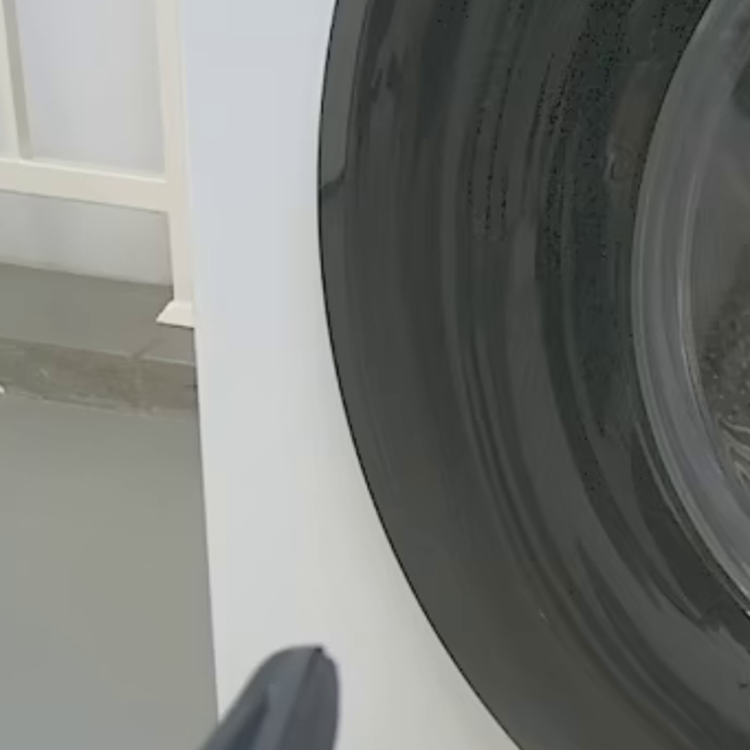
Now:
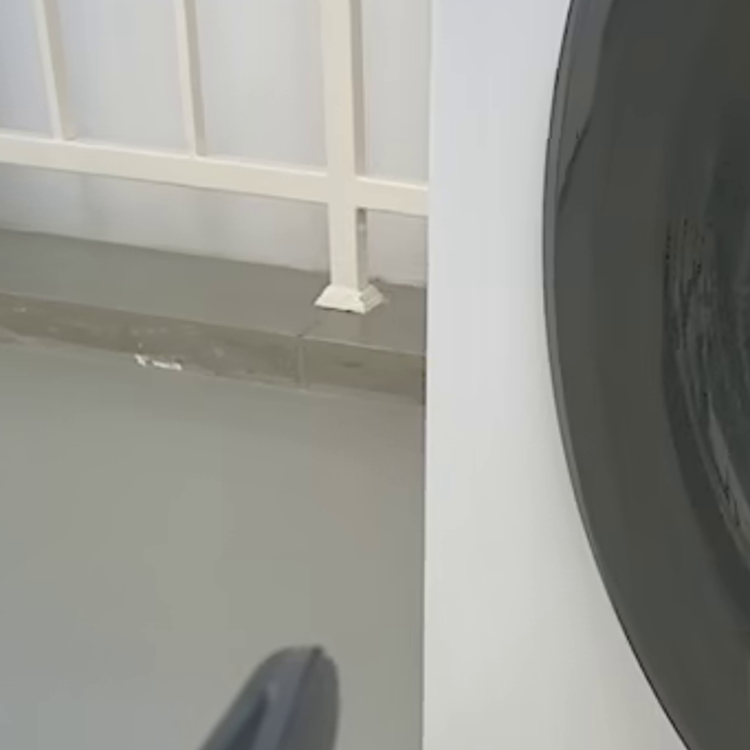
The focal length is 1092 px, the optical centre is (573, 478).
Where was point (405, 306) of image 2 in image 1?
hidden
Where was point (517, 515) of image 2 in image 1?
[331, 582]
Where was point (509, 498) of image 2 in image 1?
[320, 562]
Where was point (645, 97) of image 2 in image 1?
[455, 83]
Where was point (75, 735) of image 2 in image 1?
out of view
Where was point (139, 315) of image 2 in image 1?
out of view
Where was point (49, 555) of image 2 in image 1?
out of view
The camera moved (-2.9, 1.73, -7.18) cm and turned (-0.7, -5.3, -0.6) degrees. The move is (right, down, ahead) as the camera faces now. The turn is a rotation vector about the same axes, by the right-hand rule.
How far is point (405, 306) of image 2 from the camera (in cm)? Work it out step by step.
Match in image 1: hidden, so can't triangulate
Depth by eye ≈ 117.5 cm
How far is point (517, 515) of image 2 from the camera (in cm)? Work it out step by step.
Match in image 1: (331, 582)
Lens distortion: small
Corrected for the turn = (331, 582) rotated by (0.7, 5.3, 0.6) degrees = (434, 565)
Disparity in x = 434 − 517 = -83 px
Pixels from centre = 434 − 573 = -139 px
Depth = (focal length × move right − pixels from centre × move ahead) / disparity = (1092 × (-2.9) − (-139) × (-7.18)) / (-83) = (-3166.8 − 998.02) / (-83) = -4164.82 / (-83) = 50.2 cm
